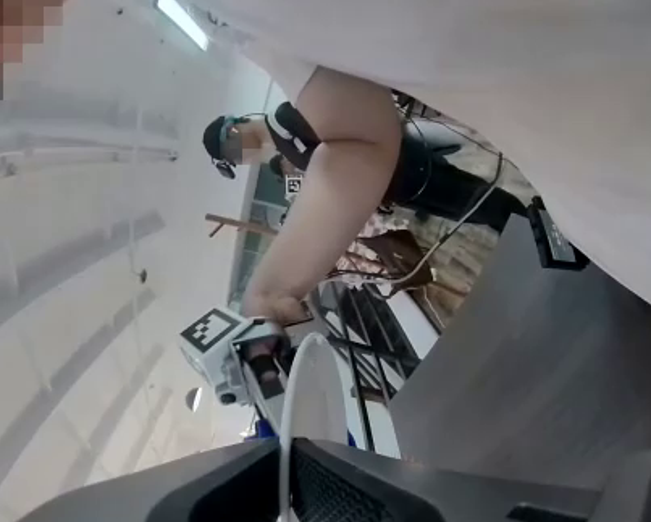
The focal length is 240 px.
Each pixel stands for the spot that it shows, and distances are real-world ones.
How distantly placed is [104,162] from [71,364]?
2707mm

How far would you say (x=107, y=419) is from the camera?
258.1 cm

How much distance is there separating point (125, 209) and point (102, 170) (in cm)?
74.3

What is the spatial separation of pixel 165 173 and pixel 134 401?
444.6cm

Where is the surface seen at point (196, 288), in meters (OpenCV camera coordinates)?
(-2.612, 0.477, 4.497)

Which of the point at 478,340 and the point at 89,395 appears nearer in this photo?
the point at 478,340

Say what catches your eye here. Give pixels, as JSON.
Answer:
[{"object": "plate", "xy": [309, 388]}]

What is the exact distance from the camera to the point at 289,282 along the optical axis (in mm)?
293

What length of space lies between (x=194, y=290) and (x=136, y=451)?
3.956 meters

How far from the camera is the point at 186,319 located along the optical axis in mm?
4667

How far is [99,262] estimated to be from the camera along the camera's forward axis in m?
2.309

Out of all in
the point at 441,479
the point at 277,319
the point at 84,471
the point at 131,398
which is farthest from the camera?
the point at 131,398

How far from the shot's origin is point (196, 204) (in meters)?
3.975

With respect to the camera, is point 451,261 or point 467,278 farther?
point 451,261

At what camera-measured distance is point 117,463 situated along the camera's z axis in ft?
8.283

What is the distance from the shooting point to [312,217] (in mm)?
307

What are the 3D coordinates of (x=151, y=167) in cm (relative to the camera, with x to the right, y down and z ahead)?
(-259.7, -160.5, 322.7)

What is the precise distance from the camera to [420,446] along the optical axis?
625 mm
